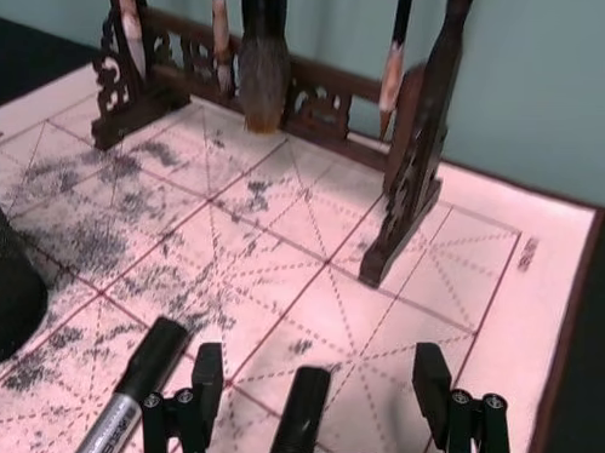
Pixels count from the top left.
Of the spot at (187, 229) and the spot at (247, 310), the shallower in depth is the spot at (247, 310).
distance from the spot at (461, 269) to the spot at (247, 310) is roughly 13.6 centimetres
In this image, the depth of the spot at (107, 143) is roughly 38.6 centimetres.
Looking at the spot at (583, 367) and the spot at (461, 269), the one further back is the spot at (461, 269).
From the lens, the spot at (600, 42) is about 29.2 centimetres away.
